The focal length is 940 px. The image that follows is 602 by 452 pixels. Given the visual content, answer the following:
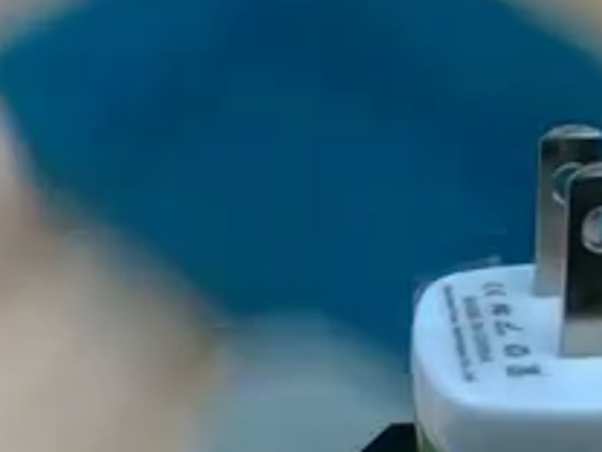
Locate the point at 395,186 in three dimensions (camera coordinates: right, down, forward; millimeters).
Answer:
(42, -17, 413)

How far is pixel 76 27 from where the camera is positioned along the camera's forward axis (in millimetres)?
363

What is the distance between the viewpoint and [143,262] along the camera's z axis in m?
0.372

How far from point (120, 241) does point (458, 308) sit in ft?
0.958

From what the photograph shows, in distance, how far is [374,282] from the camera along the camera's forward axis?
15.05 inches

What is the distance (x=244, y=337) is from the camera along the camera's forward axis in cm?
35.9

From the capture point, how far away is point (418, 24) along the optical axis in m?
0.438

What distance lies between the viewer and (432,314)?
9.3cm

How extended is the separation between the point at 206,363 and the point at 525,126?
0.614 feet

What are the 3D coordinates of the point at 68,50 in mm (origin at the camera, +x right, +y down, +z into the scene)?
(-82, -63, 366)

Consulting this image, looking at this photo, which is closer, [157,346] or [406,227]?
[157,346]

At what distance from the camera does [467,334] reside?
0.286ft

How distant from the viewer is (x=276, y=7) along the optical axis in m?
0.461

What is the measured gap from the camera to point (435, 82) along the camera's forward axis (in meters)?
0.449

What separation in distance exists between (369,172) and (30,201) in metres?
0.136

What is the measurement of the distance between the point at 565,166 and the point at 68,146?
30.0 centimetres

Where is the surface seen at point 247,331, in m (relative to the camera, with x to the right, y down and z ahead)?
(-0.019, 0.040, 0.360)

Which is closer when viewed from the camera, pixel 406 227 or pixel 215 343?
pixel 215 343

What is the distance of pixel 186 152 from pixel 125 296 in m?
0.072

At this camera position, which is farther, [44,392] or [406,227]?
[406,227]

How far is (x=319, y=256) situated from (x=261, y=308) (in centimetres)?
3.5
